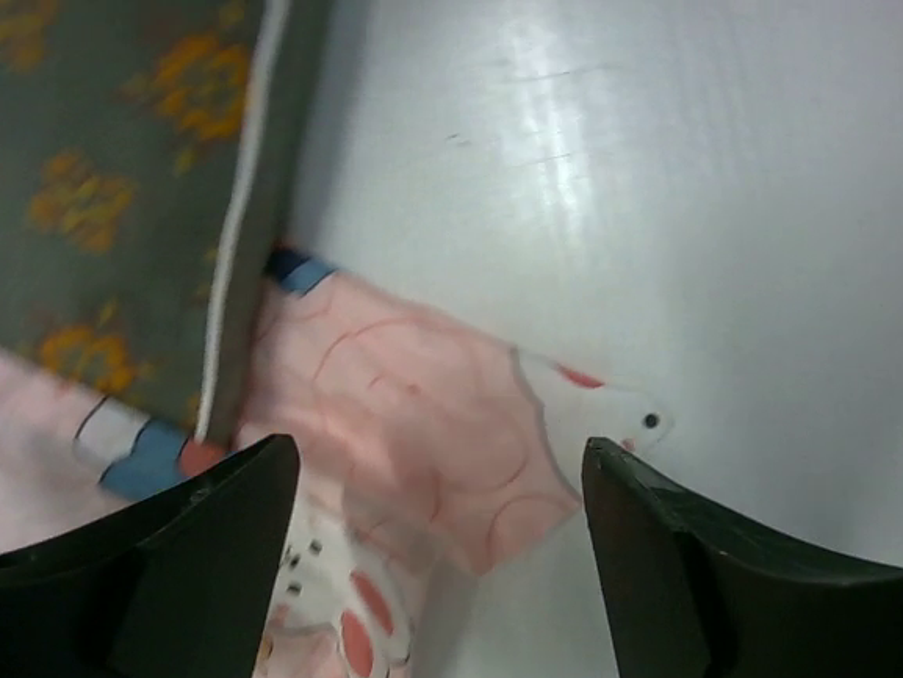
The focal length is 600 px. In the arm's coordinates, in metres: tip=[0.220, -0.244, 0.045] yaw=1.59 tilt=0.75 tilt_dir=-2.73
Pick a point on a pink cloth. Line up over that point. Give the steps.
Pink cloth: pixel (442, 437)
Spot straight below the gripper: (479, 406)
Offset right in the picture ≈ -0.011 m
Offset up in the picture ≈ -0.011 m
Picture right, in the arm's axes = (cos(yaw), sin(yaw)) = (cos(1.59), sin(1.59)) = (-0.019, 1.000)
Picture up, in the arm's axes = (-sin(yaw), cos(yaw)) = (-1.000, -0.019)
Move = offset right * picture right + offset up * picture up = -0.011 * (-0.019, 1.000) + (-0.011) * (-1.000, -0.019) = (0.011, -0.011) m
Target = tip + move = (0.220, -0.244) + (0.011, -0.011) = (0.231, -0.255) m
Distance to move = sqrt(0.011^2 + (-0.011)^2) = 0.016 m
Lined up to begin with (within 0.02 m)? 0.016 < 0.02, so yes
